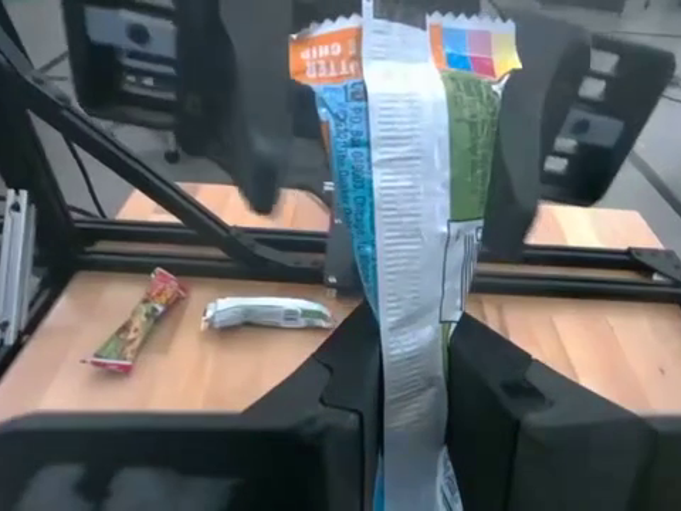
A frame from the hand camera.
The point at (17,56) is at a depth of 39.3cm.
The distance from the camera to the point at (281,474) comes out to 3.5cm.
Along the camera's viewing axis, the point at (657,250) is 58.0cm out.
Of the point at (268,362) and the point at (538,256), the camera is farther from the point at (538,256).
